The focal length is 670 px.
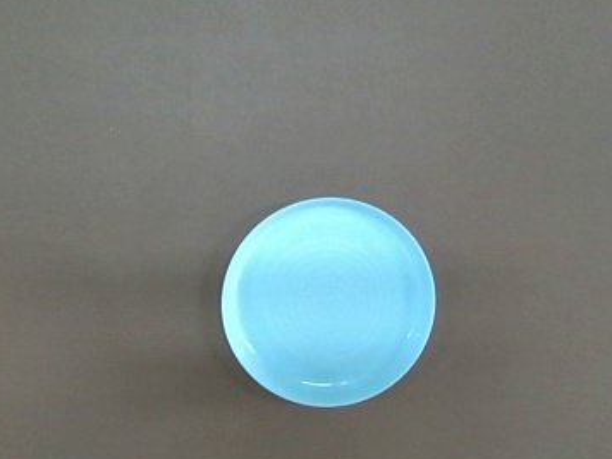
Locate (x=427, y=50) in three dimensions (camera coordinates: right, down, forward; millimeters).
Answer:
(102, -150, 572)

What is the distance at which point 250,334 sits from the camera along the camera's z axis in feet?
1.90

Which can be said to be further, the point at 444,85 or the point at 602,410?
the point at 602,410

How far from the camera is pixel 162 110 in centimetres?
56.2

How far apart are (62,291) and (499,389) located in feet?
1.32

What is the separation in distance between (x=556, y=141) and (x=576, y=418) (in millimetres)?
256

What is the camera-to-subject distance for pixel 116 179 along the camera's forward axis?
565 mm

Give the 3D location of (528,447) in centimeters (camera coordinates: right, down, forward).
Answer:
(20.8, 20.4, 61.4)

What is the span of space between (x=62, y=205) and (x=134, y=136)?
0.09 m

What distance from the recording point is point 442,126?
57.9 cm

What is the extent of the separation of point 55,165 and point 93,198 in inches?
1.63

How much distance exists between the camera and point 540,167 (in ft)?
1.93

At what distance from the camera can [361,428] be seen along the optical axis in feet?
1.98

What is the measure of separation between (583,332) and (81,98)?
1.600ft

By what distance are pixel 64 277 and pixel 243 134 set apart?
198 millimetres

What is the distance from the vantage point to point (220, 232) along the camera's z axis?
57.6cm

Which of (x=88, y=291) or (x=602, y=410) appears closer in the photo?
(x=88, y=291)

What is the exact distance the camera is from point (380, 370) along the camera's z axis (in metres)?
0.59

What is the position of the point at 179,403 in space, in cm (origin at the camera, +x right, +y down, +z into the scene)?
(-11.4, 15.7, 58.9)

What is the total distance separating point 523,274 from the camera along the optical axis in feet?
1.96
